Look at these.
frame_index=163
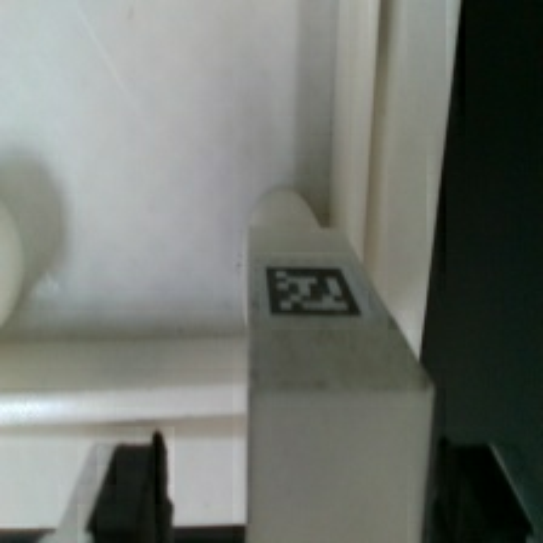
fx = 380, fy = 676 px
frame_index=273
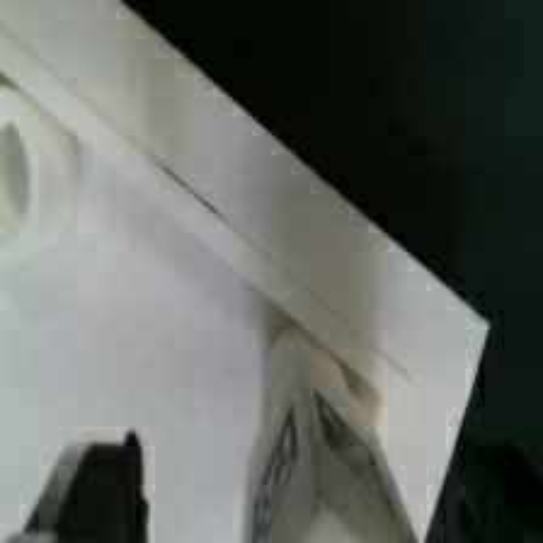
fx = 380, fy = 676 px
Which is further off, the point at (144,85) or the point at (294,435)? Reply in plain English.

Comparing the point at (294,435) and the point at (144,85), the more distant object is the point at (144,85).

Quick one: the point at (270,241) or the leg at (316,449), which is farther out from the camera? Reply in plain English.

Of the leg at (316,449) and the point at (270,241), the one farther from the camera is the point at (270,241).

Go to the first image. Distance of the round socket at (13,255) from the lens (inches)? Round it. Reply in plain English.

The distance between the lens and the round socket at (13,255) is 6 inches.

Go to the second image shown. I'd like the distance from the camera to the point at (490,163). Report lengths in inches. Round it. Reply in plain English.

The point at (490,163) is at a depth of 6 inches.

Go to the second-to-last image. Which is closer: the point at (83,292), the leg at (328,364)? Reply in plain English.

Weighing the point at (83,292) against the leg at (328,364) for camera distance, the nearer is the leg at (328,364).

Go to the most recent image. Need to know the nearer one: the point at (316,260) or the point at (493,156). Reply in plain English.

Of the point at (316,260) and the point at (493,156), the camera is closer to the point at (316,260).

